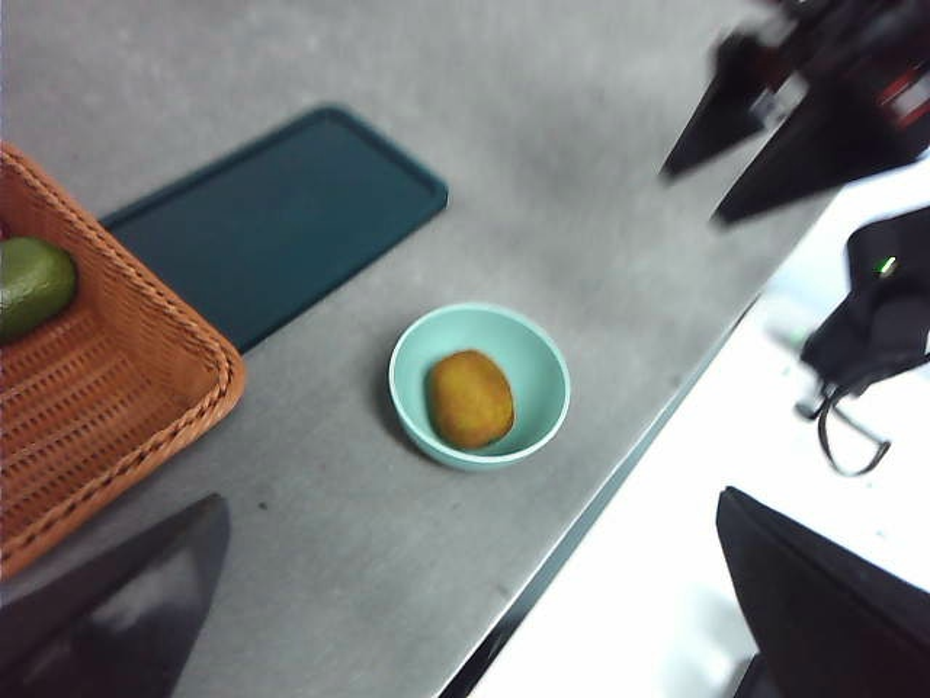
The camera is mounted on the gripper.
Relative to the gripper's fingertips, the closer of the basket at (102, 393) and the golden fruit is the golden fruit.
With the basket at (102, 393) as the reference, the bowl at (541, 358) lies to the right in the picture.
